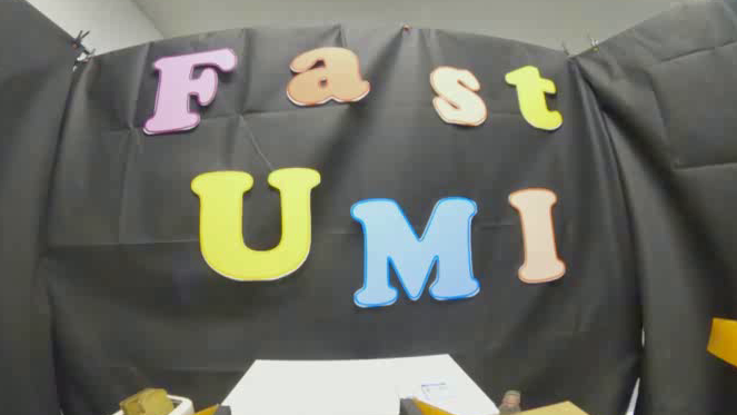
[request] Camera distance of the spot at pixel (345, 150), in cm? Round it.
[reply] It's about 100 cm away.
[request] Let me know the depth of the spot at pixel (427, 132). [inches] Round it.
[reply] Approximately 42 in.
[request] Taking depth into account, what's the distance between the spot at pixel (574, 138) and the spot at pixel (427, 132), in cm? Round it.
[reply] Approximately 61 cm.
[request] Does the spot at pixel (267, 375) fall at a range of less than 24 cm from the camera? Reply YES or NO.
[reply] NO
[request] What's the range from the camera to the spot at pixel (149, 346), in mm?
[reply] It's 729 mm away.
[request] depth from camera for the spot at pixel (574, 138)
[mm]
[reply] That's 1163 mm.
